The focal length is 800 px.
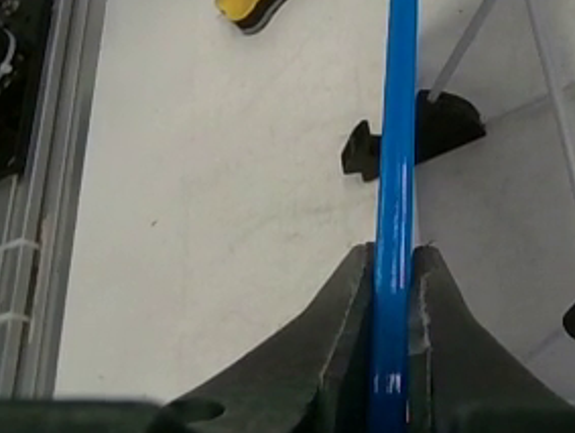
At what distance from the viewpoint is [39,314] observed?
552 millimetres

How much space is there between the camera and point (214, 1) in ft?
1.775

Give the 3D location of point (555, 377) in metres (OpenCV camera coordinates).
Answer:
(0.112, 0.068, 0.324)

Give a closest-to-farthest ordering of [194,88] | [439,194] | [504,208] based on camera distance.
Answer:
[504,208]
[439,194]
[194,88]

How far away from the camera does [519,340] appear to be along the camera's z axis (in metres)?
0.340

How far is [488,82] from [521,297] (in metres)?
0.122

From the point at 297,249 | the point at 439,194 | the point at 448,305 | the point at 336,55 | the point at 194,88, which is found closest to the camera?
the point at 448,305

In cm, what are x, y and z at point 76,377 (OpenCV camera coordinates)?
(-11.9, 9.2, 49.2)

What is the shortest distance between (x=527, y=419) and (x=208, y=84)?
510mm

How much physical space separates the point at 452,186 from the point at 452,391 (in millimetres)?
318

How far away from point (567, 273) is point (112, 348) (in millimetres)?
269

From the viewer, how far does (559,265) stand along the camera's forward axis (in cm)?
34.2

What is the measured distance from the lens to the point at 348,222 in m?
0.421

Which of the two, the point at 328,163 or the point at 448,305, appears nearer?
the point at 448,305

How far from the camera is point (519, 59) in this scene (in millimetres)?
400

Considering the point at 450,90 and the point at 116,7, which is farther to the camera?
the point at 116,7

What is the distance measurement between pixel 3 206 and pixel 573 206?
0.425 meters

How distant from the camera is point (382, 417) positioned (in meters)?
0.113

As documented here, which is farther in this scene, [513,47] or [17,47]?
[17,47]

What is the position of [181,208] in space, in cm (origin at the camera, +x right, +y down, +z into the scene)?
(-6.2, -0.5, 50.0)

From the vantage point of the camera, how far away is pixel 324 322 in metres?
0.108

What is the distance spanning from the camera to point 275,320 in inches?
16.65

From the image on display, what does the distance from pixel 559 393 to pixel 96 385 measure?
0.427 metres
